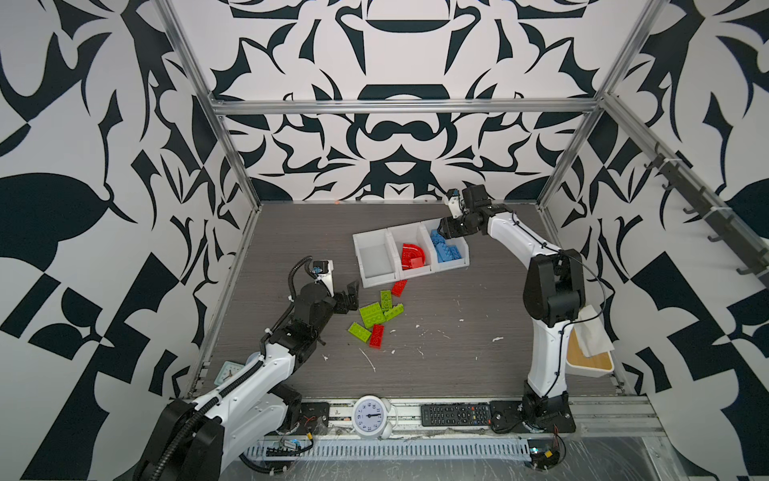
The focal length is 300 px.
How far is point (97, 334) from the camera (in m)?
0.59
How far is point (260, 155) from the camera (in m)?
1.11
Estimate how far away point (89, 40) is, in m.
0.57
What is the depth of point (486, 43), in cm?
83.4
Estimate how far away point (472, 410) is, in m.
0.76
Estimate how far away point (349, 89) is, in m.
0.93
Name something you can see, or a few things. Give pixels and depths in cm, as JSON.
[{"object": "red D-shaped lego piece", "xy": [412, 256], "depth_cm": 103.8}, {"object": "long red lego brick", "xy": [397, 289], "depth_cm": 97.9}, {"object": "green slanted lego brick", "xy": [397, 311], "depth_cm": 92.9}, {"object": "green long lego brick", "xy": [386, 295], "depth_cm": 94.8}, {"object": "black hook rail", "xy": [703, 203], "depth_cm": 61.4}, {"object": "red lego brick", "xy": [377, 332], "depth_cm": 88.2}]
